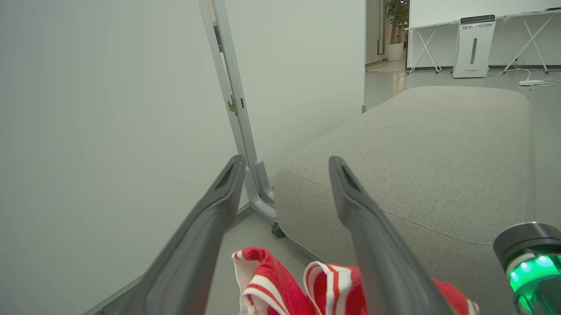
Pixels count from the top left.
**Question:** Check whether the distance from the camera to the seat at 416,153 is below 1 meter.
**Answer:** yes

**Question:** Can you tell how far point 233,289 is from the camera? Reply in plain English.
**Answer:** The distance from the camera to point 233,289 is 0.635 meters.

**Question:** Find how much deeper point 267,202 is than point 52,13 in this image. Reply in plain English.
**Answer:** The extra depth of point 267,202 over point 52,13 is 0.483 meters.

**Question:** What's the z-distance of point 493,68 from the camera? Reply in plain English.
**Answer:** From the lens, point 493,68 is about 2.508 meters away.

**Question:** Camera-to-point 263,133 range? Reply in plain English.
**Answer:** The depth of point 263,133 is 0.872 meters.

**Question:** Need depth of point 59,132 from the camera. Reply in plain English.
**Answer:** The estimated depth of point 59,132 from the camera is 0.453 meters.

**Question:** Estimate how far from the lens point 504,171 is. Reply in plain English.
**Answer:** In this image, the depth of point 504,171 is roughly 0.413 meters.

